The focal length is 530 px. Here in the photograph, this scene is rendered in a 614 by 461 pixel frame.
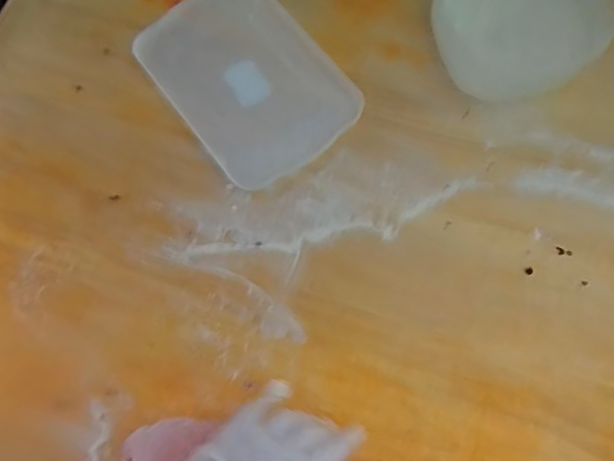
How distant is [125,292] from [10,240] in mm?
131

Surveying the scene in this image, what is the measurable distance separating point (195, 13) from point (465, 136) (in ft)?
1.043

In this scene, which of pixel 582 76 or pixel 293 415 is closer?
pixel 293 415

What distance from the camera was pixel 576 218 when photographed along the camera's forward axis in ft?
1.649

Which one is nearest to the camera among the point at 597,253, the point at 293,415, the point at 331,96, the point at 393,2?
the point at 293,415

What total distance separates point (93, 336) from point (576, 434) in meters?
0.437

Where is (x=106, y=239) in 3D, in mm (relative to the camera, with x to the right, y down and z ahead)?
(-197, 9, 518)

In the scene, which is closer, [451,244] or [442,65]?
[451,244]

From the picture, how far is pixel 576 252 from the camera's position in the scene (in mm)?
492

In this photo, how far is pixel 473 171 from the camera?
52.8cm

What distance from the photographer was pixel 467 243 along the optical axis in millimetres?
498

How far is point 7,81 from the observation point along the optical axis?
22.70 inches

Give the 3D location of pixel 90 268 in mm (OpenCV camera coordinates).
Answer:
(-209, 37, 511)

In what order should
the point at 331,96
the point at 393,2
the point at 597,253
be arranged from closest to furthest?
the point at 597,253 < the point at 331,96 < the point at 393,2

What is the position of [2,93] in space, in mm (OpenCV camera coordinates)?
(-328, -148, 571)

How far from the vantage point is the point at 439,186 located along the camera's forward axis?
52.3 cm

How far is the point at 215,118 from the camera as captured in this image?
55.7 centimetres

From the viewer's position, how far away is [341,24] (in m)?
0.595

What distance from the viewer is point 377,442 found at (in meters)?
0.451

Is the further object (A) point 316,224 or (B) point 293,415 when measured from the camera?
(A) point 316,224

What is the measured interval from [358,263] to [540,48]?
308 mm

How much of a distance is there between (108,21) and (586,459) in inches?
25.64

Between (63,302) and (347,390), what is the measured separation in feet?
0.922
